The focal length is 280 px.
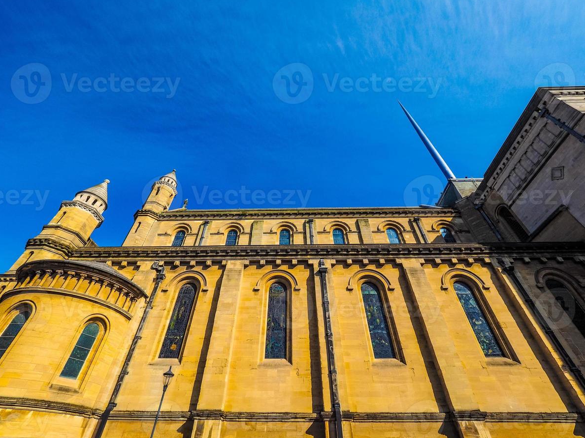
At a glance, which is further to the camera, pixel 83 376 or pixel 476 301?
pixel 476 301

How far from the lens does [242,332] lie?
14382 millimetres

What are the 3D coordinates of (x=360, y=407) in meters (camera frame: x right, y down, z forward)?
(2.84, 7.93, 12.13)

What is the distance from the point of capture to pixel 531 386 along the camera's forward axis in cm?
1272

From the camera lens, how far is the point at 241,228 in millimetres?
23958

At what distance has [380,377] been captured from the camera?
12.9m

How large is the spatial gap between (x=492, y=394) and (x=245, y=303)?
11.8 meters

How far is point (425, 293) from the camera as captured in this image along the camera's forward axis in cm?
1549

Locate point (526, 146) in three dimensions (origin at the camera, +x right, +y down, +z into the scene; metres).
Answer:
(16.59, -5.19, 20.32)

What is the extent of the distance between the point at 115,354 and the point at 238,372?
5997 mm

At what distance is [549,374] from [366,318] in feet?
26.5

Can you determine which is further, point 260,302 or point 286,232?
point 286,232

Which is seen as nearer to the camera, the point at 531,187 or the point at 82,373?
the point at 82,373

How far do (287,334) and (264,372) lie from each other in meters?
2.12

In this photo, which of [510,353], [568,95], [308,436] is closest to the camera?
[308,436]

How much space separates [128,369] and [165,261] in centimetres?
603

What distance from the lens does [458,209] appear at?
24989mm

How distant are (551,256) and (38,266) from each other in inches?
1088

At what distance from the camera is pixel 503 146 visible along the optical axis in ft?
72.8

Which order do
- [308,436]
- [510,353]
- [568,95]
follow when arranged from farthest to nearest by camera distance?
1. [568,95]
2. [510,353]
3. [308,436]

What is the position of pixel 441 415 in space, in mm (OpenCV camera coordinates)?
(6054, 8026, 11870)

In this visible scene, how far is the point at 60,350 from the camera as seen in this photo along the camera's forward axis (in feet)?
39.1

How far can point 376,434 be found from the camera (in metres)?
11.6
